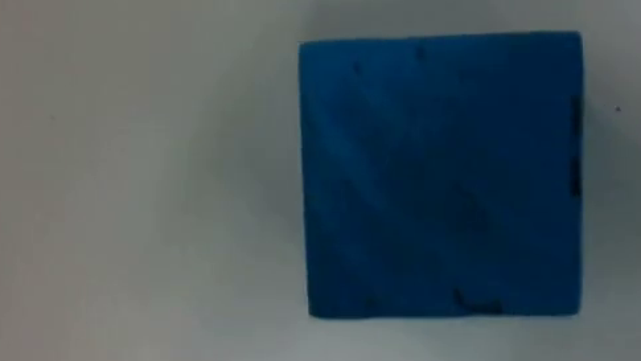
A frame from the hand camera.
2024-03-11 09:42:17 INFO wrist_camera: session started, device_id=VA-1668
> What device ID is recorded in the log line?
VA-1668
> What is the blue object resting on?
The blue object is resting on a plain, pale surface.
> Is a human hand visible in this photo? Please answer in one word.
No
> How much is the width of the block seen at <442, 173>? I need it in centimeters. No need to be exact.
5 cm
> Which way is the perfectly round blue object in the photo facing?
The blue object is not round; its visible face is roughly square.
